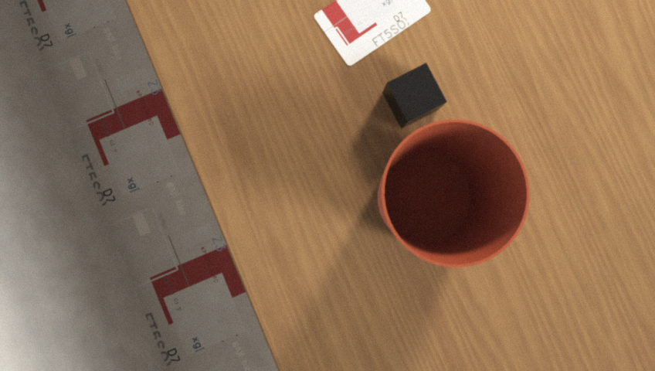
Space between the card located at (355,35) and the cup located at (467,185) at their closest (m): 0.088
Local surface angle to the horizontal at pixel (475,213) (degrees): 86
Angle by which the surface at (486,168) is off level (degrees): 86
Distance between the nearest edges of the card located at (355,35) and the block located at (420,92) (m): 0.034
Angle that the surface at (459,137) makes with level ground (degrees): 86
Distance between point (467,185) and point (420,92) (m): 0.090
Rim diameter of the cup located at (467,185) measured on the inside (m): 0.090
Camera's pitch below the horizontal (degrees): 87
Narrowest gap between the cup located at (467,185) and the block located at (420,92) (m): 0.019
